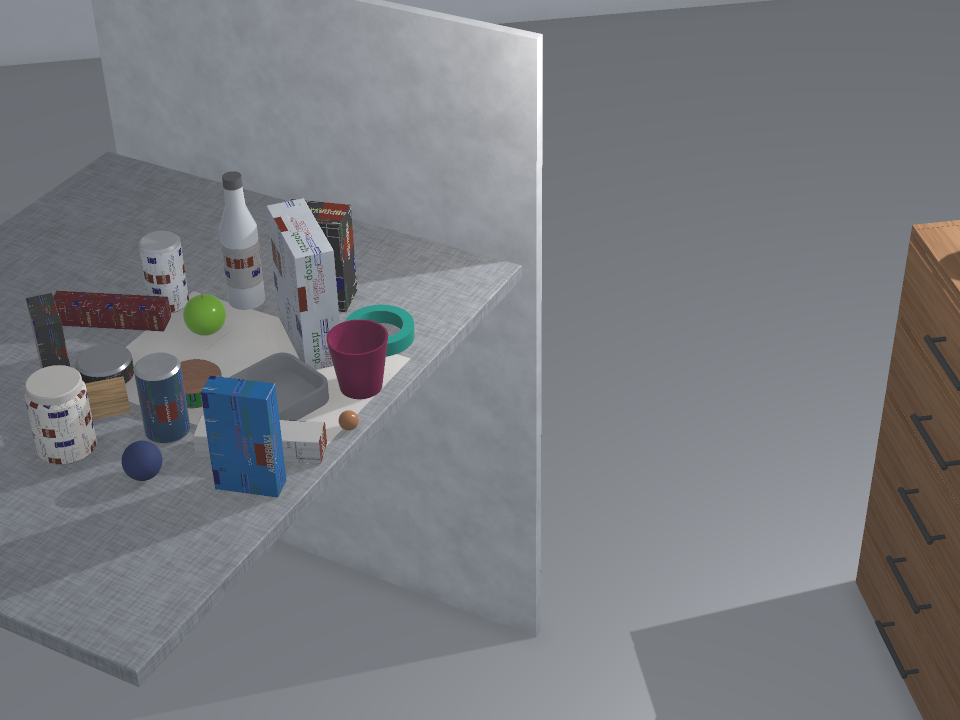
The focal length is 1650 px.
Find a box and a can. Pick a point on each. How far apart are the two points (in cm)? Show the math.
Box: at (303, 280), depth ≈ 243.8 cm
Can: at (164, 268), depth ≈ 261.5 cm
Difference in the image plane ≈ 24.1 cm
Depth difference = 261.5 − 243.8 = 17.7 cm
Straight-line distance = √(difference in the image plane² + depth difference²) = √(24.1² + 17.7²) = 29.9 cm
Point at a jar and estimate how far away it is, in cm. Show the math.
Pixel: (60, 415)
Edge pixels: (50, 366), (69, 463)
Size in the image = √((69 − 50)² + (463 − 366)²) = 99 px
True size ≈ 14.1 cm
Depth = focal length × true size ÷ size in the image = 1650 × 14.1 ÷ 99 = 235.0 cm
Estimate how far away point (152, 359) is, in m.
2.360
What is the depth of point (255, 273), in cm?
264.5
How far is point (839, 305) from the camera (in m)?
4.257
